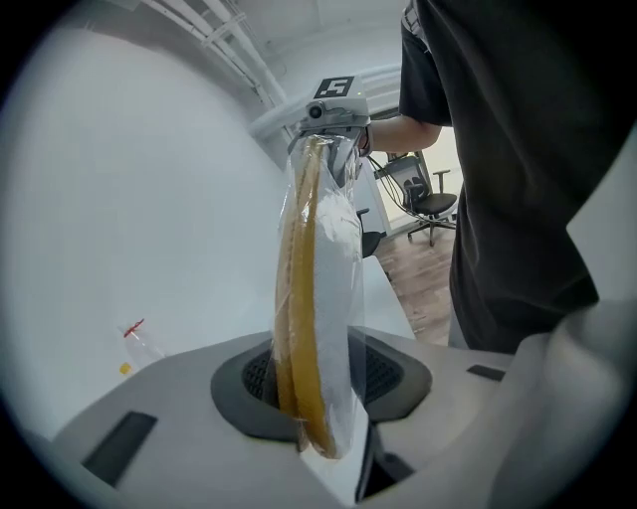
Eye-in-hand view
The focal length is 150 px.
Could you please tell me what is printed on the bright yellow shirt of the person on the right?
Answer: The person's shirt is actually dark rather than bright yellow, and I can't see any print on it.
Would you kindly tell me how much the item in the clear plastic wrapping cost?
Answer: I'm sorry, but I can't tell its price from the photo.
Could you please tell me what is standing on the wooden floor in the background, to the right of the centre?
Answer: That is a dark office chair with armrests.
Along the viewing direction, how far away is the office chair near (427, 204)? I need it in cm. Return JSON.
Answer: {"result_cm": 150.3}
